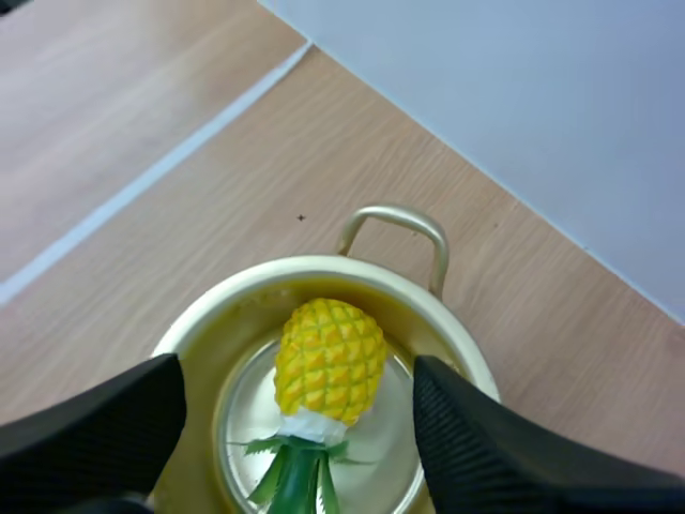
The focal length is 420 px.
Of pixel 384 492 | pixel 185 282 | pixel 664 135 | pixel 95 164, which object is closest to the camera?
pixel 664 135

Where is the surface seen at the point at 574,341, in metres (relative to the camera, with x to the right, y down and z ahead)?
(0.145, 0.050, 0.260)

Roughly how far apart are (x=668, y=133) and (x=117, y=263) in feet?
1.062

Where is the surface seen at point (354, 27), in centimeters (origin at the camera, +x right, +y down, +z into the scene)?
(0.7, -16.6, 29.2)

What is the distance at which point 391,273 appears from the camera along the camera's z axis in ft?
0.664

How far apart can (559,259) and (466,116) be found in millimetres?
115

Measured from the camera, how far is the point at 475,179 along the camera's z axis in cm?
30.0

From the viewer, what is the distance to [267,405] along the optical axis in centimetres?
24.7

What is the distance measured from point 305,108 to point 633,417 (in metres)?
0.304

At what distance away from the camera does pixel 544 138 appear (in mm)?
238

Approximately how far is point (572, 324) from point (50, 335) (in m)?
0.338

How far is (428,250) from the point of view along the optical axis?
0.927ft

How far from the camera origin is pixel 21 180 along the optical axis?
0.309m

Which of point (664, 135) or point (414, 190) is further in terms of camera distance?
point (414, 190)

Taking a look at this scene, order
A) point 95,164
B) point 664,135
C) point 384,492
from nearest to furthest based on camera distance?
point 664,135
point 384,492
point 95,164

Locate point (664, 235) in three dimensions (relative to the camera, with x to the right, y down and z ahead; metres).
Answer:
(0.174, -0.014, 0.224)

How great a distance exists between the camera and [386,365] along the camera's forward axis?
253 mm

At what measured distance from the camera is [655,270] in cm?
24.7

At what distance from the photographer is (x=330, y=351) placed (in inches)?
7.92

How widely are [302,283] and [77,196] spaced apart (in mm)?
206

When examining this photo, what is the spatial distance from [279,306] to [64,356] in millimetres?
153

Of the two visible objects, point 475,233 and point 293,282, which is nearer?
point 293,282

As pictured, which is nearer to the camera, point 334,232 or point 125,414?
point 125,414
